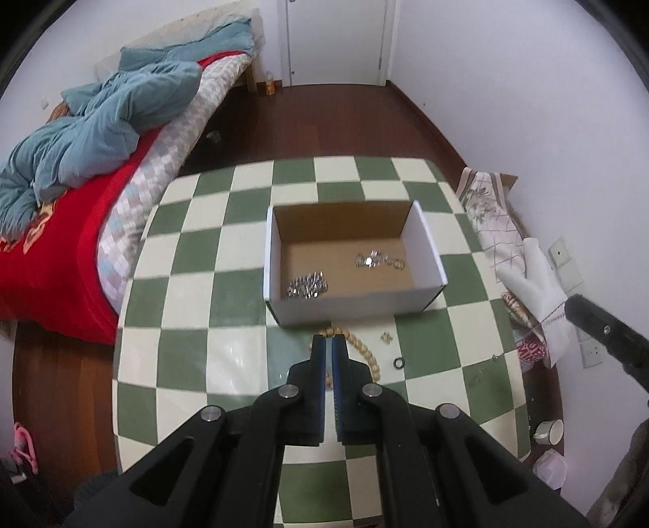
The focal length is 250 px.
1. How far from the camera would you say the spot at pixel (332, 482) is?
0.196 m
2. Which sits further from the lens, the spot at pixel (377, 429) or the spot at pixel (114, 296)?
The spot at pixel (114, 296)
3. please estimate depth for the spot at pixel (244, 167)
0.427 m
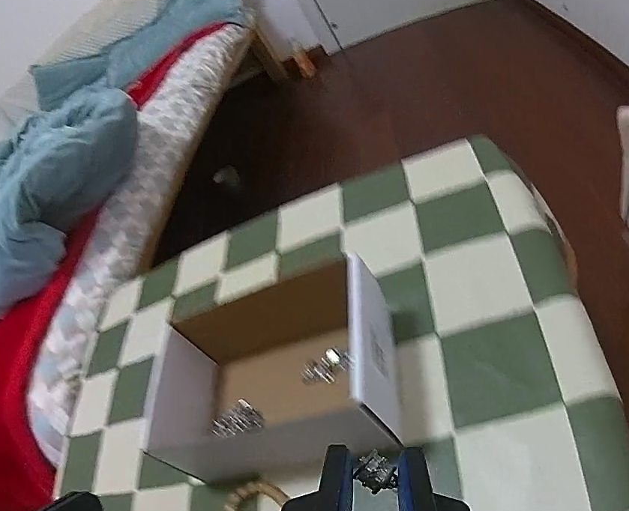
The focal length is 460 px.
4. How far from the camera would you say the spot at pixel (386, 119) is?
1.527 m
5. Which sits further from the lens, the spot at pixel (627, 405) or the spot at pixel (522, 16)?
The spot at pixel (522, 16)
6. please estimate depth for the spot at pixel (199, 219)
1.650 m
